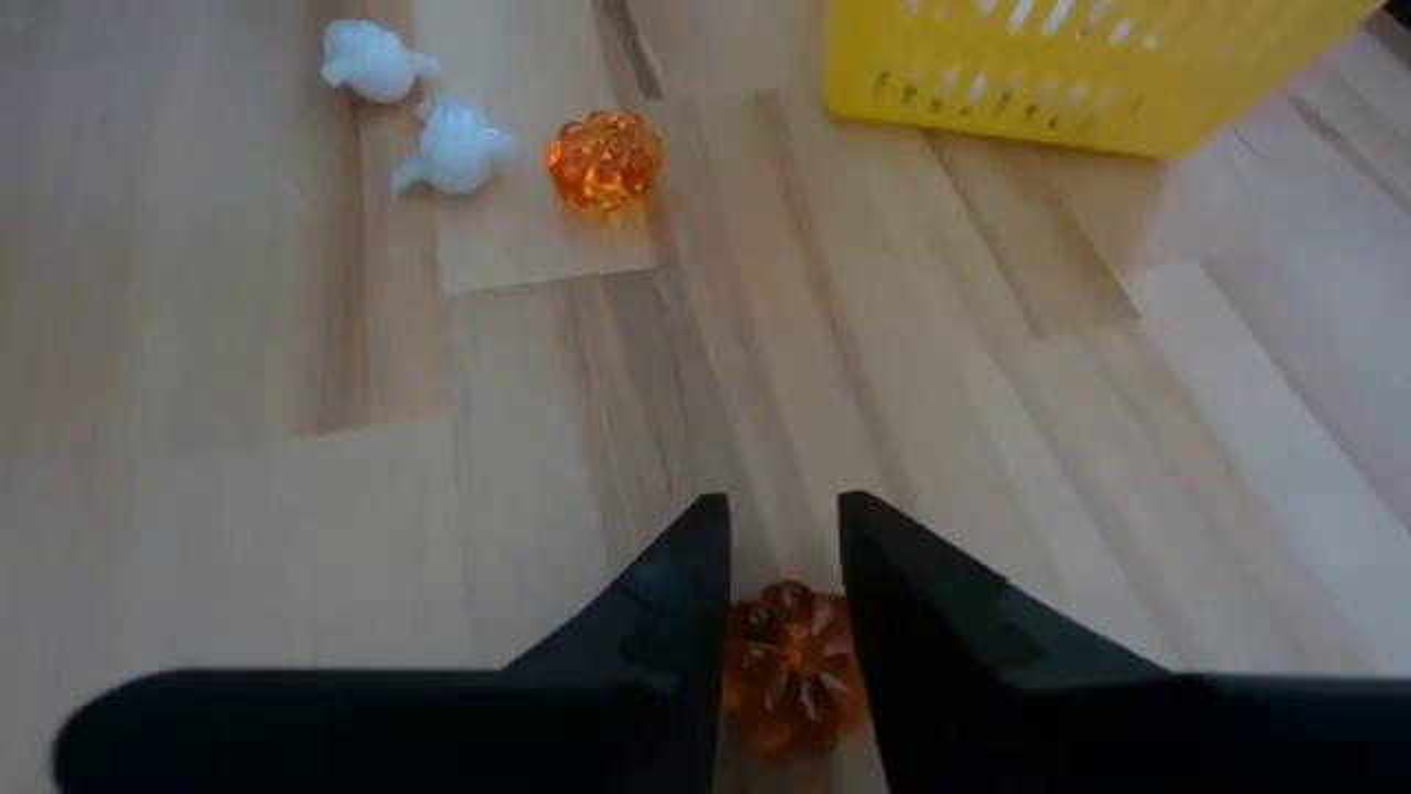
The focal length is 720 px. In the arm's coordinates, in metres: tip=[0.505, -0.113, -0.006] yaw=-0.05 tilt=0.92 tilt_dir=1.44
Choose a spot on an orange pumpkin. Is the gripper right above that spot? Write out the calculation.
Orange pumpkin: at (788, 660)
Spot straight below the gripper: (781, 521)
Offset right in the image ≈ -0.001 m
Offset up in the image ≈ -0.021 m
Image right, in the arm's axes = (cos(yaw), sin(yaw)) = (cos(-0.05), sin(-0.05)) = (0.999, -0.050)
Image up, in the arm's axes = (-sin(yaw), cos(yaw)) = (0.050, 0.999)
Move = offset right × image right + offset up × image up = -0.001 × (0.999, -0.050) + (-0.021) × (0.050, 0.999) = (-0.002, -0.021) m
Target = tip + move = (0.505, -0.113) + (-0.002, -0.021) = (0.503, -0.134) m
Distance to move = √((-0.002)² + (-0.021)²) = 0.021 m
Lined up (within 0.02 m)? 0.021 ≥ 0.02, so no
